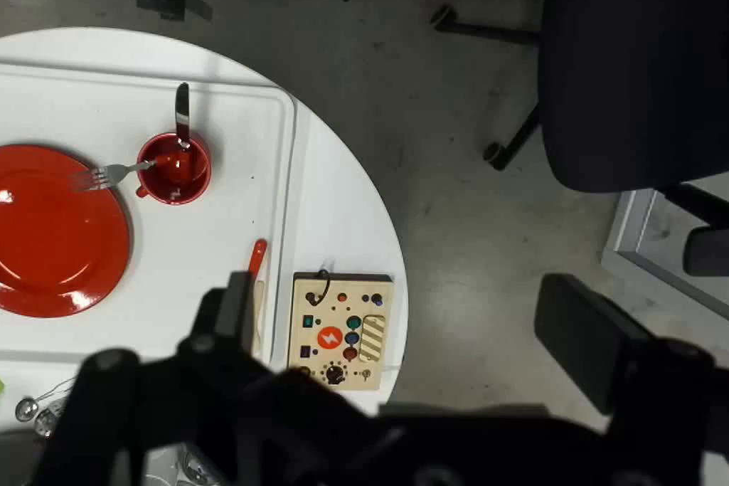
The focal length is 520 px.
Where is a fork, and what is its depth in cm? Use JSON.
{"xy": [103, 177], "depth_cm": 60.5}
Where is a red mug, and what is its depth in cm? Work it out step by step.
Position in the image: (172, 182)
Opposite edges: (173, 132), (173, 204)
Apparent size = 204 - 132 = 72 px
Actual size: about 9.0 cm
Distance from the camera = focal length * actual size / apparent size = 520 * 9.0 / 72 = 65.0 cm
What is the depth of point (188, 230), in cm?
75.0
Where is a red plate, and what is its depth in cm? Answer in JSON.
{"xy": [33, 235], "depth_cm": 73.7}
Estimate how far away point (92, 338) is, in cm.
80.4
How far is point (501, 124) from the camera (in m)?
1.47
